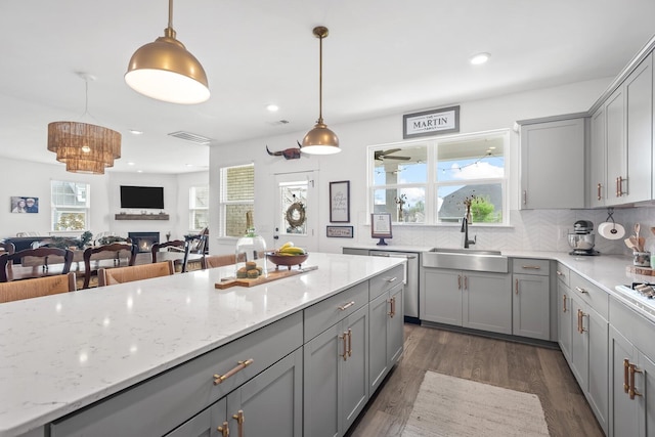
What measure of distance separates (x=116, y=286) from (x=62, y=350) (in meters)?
0.90

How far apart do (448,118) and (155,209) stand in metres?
9.12

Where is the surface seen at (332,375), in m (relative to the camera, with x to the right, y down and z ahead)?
(0.02, 0.78, 1.56)

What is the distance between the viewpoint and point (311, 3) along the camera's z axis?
215 centimetres

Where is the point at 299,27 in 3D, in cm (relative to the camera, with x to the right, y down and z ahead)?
(-21, -146, 240)

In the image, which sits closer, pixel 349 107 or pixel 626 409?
pixel 626 409

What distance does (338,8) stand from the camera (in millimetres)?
2189

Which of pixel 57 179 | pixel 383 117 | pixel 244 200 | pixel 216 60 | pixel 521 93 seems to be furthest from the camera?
pixel 57 179

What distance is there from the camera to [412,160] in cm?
434

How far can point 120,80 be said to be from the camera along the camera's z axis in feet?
10.8

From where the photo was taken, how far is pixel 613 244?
125 inches

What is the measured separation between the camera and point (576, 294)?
2307 mm

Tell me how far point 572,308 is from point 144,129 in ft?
19.4

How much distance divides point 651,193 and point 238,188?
5524mm

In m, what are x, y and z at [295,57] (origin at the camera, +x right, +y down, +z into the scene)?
(-0.29, -1.46, 2.85)

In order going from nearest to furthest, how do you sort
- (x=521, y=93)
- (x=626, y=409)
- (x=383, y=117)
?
(x=626, y=409)
(x=521, y=93)
(x=383, y=117)

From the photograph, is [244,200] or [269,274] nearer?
[269,274]

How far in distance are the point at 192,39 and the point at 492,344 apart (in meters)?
3.91

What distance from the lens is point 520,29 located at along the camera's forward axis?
2.40 metres

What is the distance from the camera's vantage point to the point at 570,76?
10.4ft

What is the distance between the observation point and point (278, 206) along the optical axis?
17.6 feet

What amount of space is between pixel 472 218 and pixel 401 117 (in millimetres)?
1628
